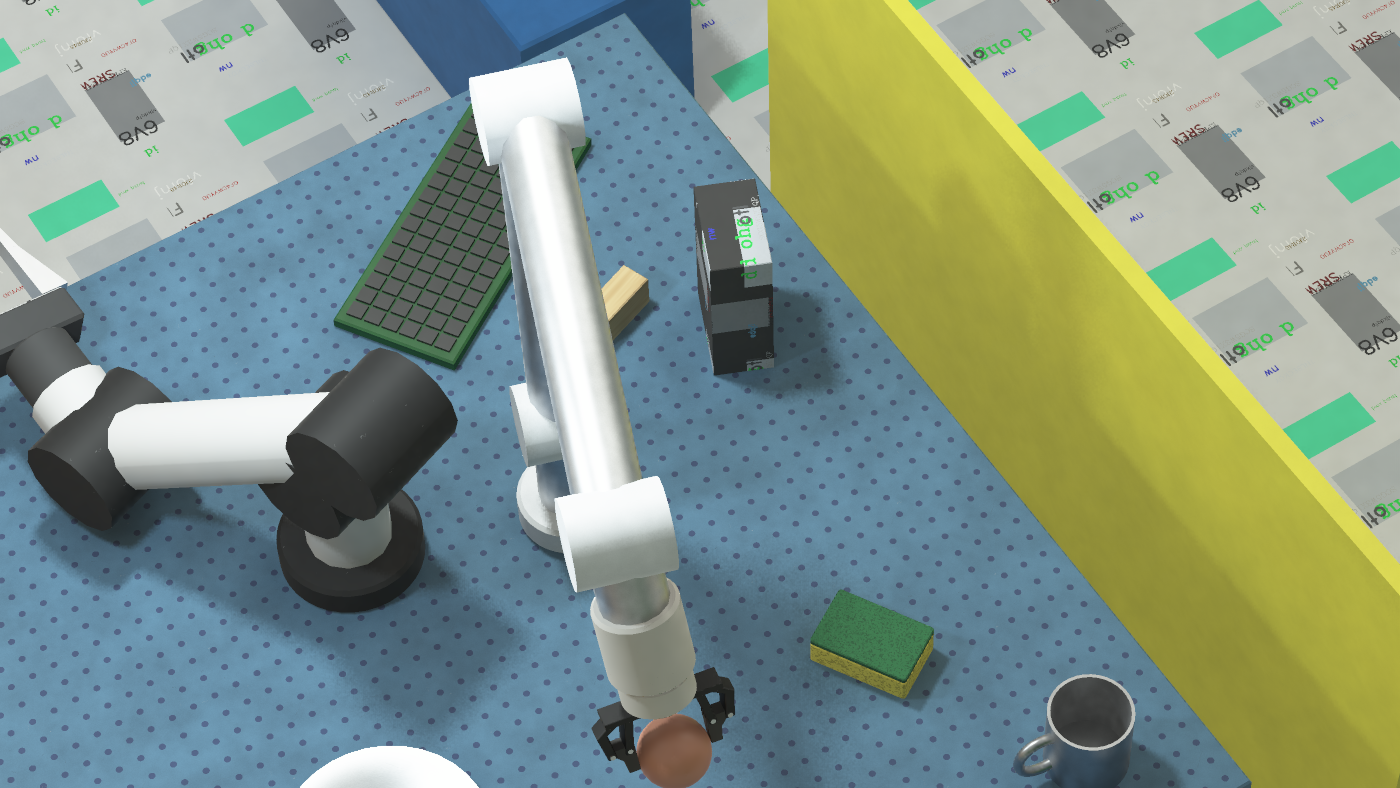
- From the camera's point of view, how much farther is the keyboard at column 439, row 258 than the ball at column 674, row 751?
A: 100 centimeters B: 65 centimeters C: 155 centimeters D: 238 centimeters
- B
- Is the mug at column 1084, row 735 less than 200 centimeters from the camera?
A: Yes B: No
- B
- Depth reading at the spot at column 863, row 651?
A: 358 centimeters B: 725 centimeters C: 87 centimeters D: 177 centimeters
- A
